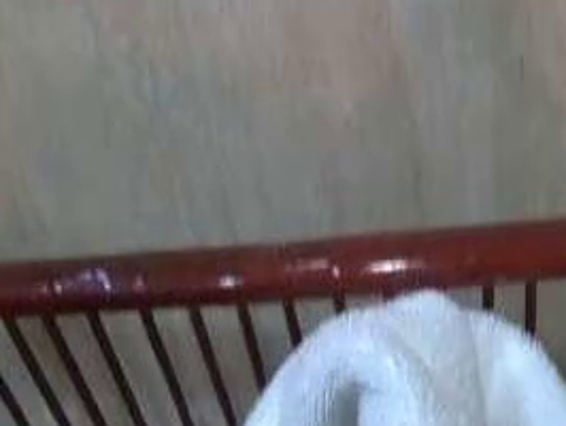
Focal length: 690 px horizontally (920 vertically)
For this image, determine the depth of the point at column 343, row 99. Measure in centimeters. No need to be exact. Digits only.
30
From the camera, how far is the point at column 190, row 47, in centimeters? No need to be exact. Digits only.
28
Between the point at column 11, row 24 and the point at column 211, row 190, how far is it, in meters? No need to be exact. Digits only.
0.09
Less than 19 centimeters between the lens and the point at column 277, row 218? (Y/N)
N
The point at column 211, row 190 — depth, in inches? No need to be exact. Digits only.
13
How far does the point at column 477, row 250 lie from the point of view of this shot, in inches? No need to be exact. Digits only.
9
